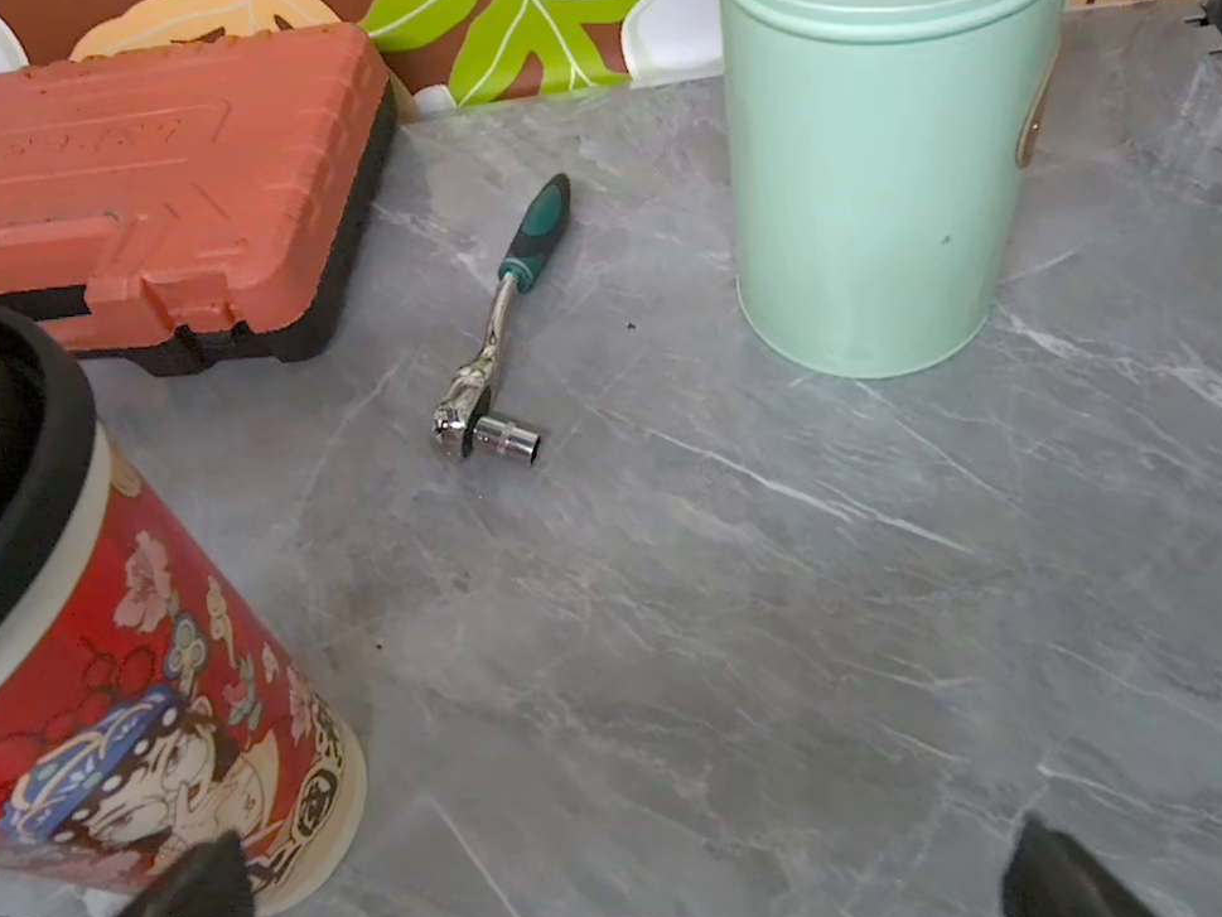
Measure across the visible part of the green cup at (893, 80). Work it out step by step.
Physical span ≈ 9.7 cm
Edges: (722, 40), (1033, 113)
Span in the image = √((1033 − 722)² + (113 − 40)²) = 319 px
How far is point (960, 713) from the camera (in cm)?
25.6
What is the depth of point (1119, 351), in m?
0.323
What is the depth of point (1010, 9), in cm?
22.8
